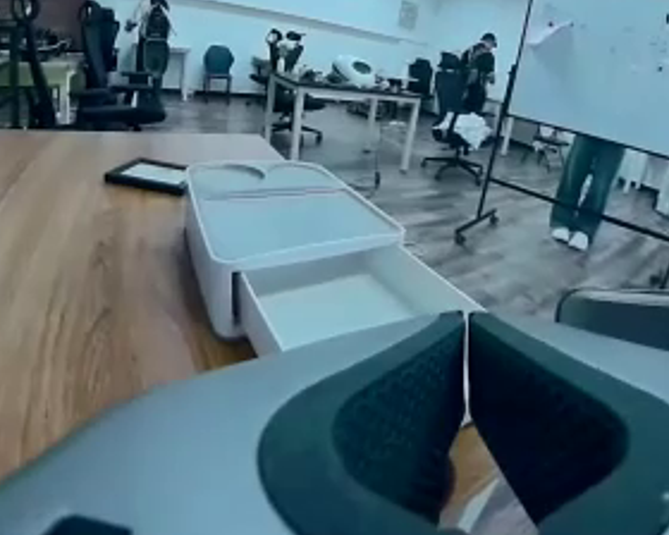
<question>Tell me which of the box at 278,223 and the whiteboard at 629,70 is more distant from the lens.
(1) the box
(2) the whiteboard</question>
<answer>2</answer>
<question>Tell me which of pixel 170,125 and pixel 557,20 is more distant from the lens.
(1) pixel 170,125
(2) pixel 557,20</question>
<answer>1</answer>
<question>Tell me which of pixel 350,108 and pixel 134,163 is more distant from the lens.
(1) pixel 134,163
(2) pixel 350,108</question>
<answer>2</answer>
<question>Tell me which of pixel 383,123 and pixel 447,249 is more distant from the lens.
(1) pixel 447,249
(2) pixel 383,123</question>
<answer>2</answer>
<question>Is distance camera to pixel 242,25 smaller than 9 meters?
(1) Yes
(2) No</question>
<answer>1</answer>
